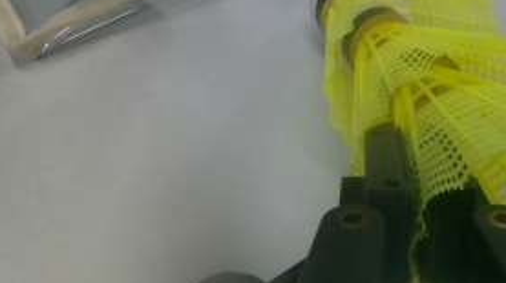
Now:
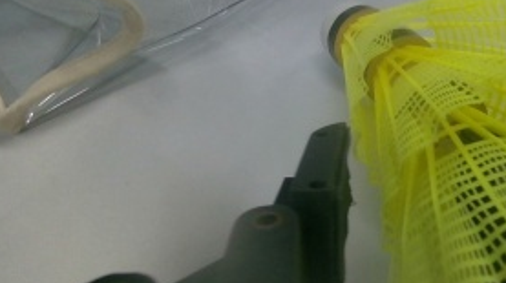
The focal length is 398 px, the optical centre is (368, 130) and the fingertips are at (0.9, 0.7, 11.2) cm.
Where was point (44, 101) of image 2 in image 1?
[59, 33]
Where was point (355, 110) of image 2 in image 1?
[330, 79]
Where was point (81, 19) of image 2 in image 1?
out of view
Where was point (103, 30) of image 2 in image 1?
out of view
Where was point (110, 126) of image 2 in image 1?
[112, 62]
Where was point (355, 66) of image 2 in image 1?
[334, 39]
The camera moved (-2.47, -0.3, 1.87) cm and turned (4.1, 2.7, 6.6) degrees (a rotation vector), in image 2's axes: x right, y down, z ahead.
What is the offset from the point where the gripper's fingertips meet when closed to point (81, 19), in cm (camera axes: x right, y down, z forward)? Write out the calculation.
Same point in image 1: out of view, so can't triangulate
Depth ≈ 19.2 cm
Right of the camera ≈ -14.0 cm
Down from the camera ≈ -5.4 cm
From the fingertips = (right, down, depth) - fingertips = (-14.0, -5.4, 19.2) - (0.9, 0.7, 11.2) = (-14.9, -6.1, 8.0) cm
Would the fingertips close on that exact spot? no
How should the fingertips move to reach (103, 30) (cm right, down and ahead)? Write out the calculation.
Same point in image 1: out of view, so can't triangulate
Depth ≈ 17.8 cm
Right of the camera ≈ -12.0 cm
Down from the camera ≈ -4.6 cm
From the fingertips = (right, down, depth) - fingertips = (-12.0, -4.6, 17.8) - (0.9, 0.7, 11.2) = (-12.9, -5.3, 6.6) cm
Would the fingertips close on that exact spot? no
